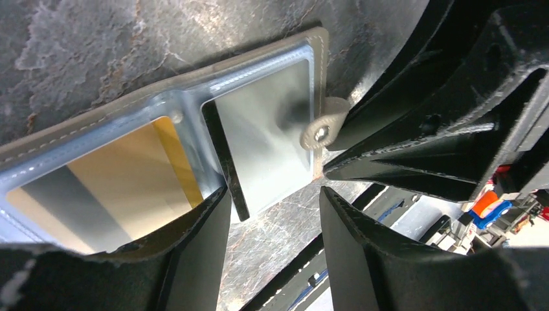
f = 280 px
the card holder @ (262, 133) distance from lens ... 6 inches.
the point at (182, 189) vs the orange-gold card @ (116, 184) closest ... The orange-gold card @ (116, 184).
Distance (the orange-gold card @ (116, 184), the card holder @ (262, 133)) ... 3 inches.
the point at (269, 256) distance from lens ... 10 inches.
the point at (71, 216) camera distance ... 4 inches.
